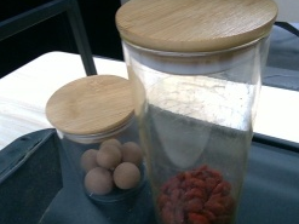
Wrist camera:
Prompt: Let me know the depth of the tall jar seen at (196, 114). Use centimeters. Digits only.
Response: 11.1

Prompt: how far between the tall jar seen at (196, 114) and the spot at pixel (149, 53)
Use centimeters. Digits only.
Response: 3.3

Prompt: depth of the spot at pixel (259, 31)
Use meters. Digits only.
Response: 0.094

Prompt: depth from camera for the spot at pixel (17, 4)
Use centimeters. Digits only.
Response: 105.8

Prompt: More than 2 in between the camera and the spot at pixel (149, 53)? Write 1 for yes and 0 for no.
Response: 1

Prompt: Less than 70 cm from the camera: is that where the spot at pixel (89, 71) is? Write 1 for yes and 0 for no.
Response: 1

